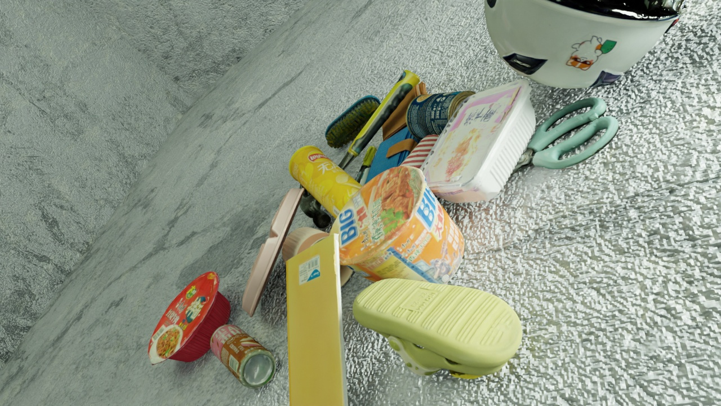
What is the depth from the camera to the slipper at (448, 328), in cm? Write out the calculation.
Opposite edges: (353, 315), (521, 336)
Physical span parallel to the image plane ≈ 17.6 cm
Span in pixels = sqrt((521 - 353)^2 + (336 - 315)^2) = 169 px
Focal length ≈ 520 px
Distance from the camera = focal length * physical span / span in pixels = 520 * 17.6 / 169 = 54.2 cm
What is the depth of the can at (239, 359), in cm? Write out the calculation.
Opposite edges: (218, 327), (269, 381)
Physical span parallel to the image plane ≈ 11.3 cm
Span in pixels = sqrt((269 - 218)^2 + (381 - 327)^2) = 74 px
Distance from the camera = focal length * physical span / span in pixels = 520 * 11.3 / 74 = 79.4 cm
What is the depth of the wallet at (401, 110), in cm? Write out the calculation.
Opposite edges: (425, 85), (383, 139)
Physical span parallel to the image plane ≈ 13.0 cm
Span in pixels = sqrt((425 - 383)^2 + (139 - 85)^2) = 68 px
Distance from the camera = focal length * physical span / span in pixels = 520 * 13.0 / 68 = 99.4 cm
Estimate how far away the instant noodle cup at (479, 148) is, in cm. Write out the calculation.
Opposite edges: (523, 79), (452, 202)
Physical span parallel to the image plane ≈ 18.7 cm
Span in pixels = sqrt((523 - 452)^2 + (202 - 79)^2) = 142 px
Distance from the camera = focal length * physical span / span in pixels = 520 * 18.7 / 142 = 68.5 cm
